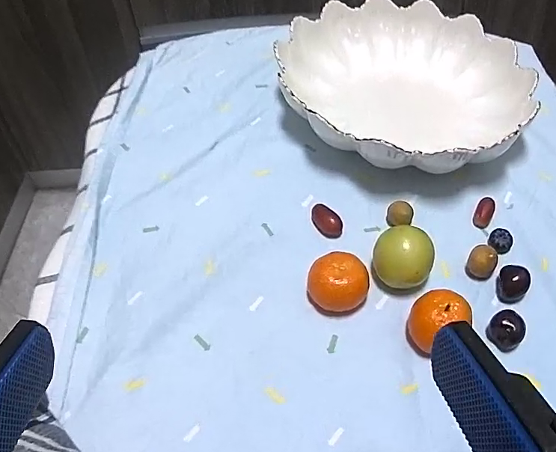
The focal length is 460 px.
### how about the white scalloped bowl at 410,90, is it farther than 10 in from the camera
[A] No
[B] Yes
B

### Distance of the spot at 52,159 relative to the green apple at 401,256?
[A] 36.9 in
[B] 22.3 in
[C] 61.0 in
A

### whats closer to the camera the spot at 52,159 or the light blue cloth at 219,307
[A] the light blue cloth at 219,307
[B] the spot at 52,159
A

